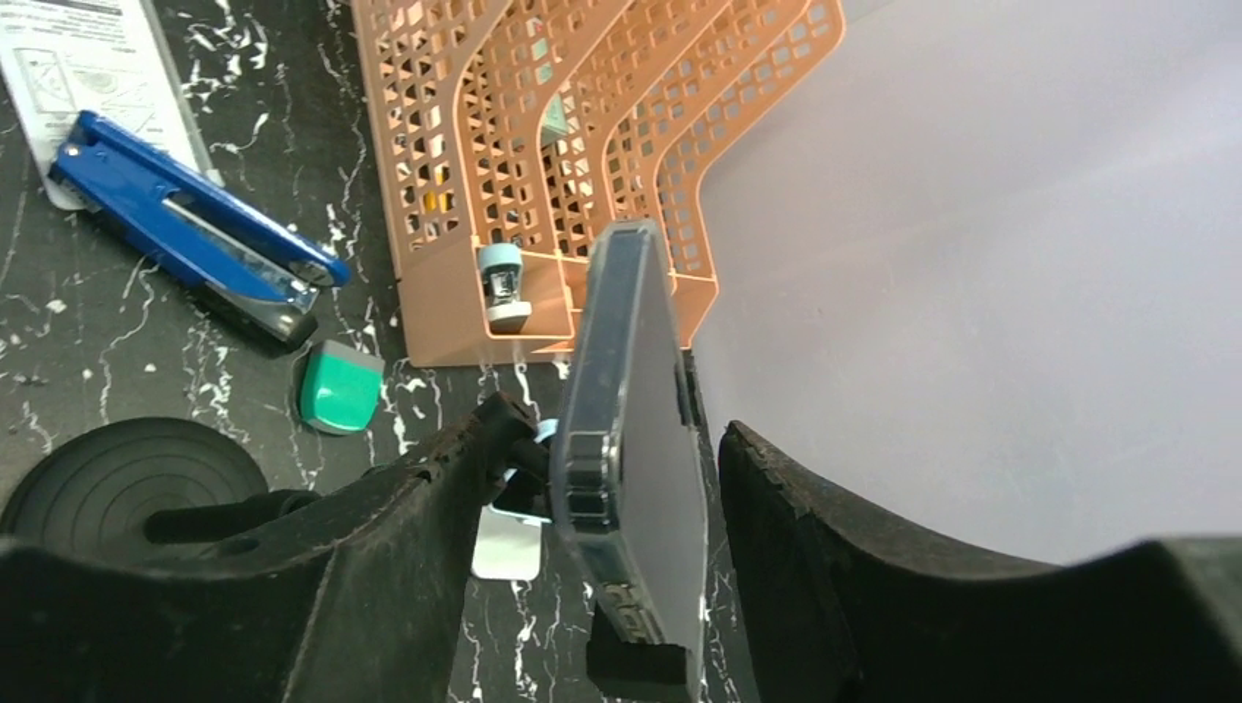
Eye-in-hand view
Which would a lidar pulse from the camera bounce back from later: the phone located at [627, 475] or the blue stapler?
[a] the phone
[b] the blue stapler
b
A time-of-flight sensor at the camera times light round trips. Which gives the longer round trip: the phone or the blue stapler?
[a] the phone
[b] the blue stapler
b
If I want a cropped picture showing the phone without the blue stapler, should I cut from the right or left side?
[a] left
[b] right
a
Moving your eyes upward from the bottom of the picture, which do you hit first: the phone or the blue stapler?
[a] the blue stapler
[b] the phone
b
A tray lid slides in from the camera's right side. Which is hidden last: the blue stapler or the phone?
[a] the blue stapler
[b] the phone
a
